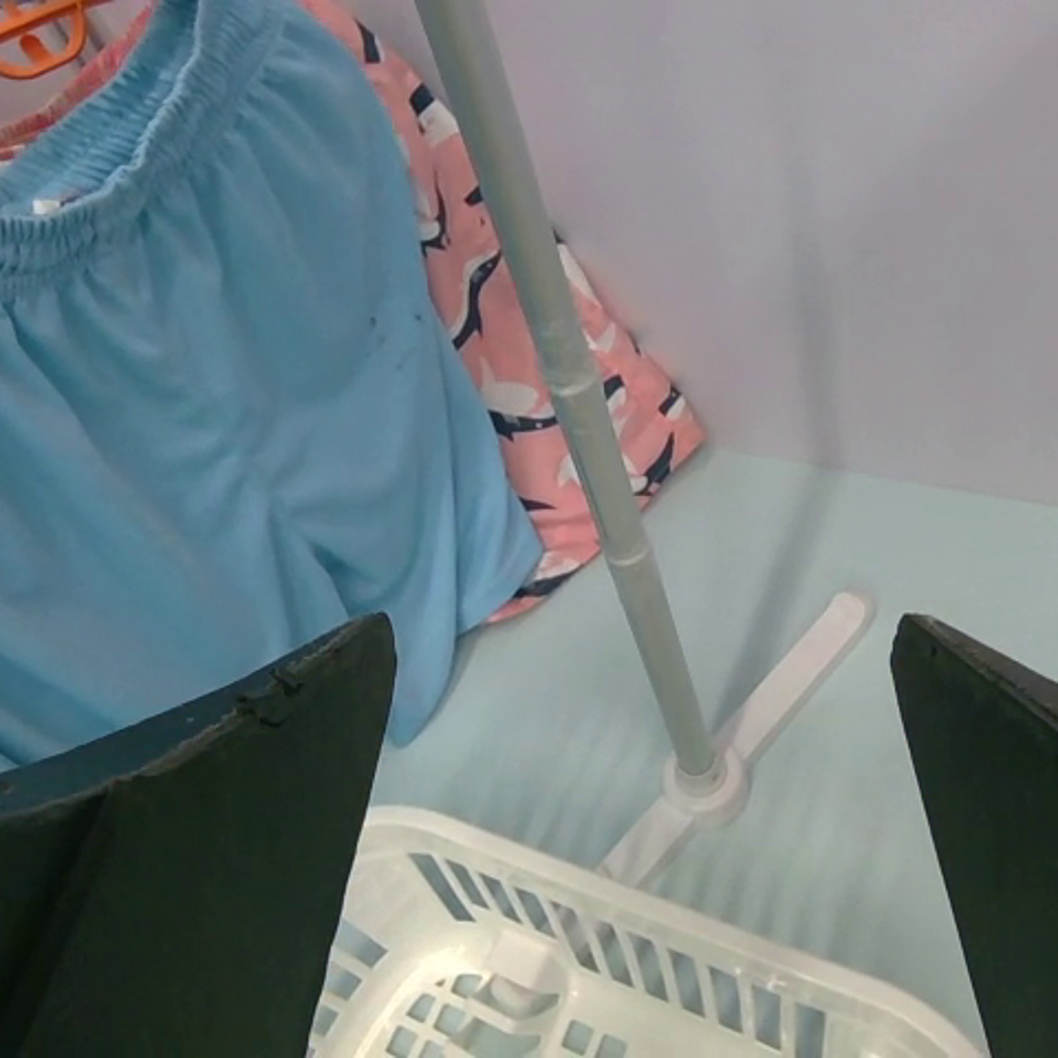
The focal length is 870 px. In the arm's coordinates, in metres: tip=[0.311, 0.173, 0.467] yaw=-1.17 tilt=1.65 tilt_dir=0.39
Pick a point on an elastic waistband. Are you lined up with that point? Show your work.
Elastic waistband: at (106, 155)
Where the gripper would land, going straight down: below the picture
Gap right in the picture ≈ -0.261 m
Gap up in the picture ≈ 0.318 m
Picture right, in the arm's axes = (cos(yaw), sin(yaw)) = (cos(-1.17), sin(-1.17)) = (0.390, -0.921)
Picture up, in the arm's axes = (-sin(yaw), cos(yaw)) = (0.921, 0.390)
Move = gap right × picture right + gap up × picture up = -0.261 × (0.390, -0.921) + 0.318 × (0.921, 0.390) = (0.191, 0.364) m
Goal = tip + move = (0.311, 0.173) + (0.191, 0.364) = (0.502, 0.537) m
Distance to move = √(0.191² + 0.364²) = 0.411 m
Lined up (within 0.02 m)? 0.411 ≥ 0.02, so no
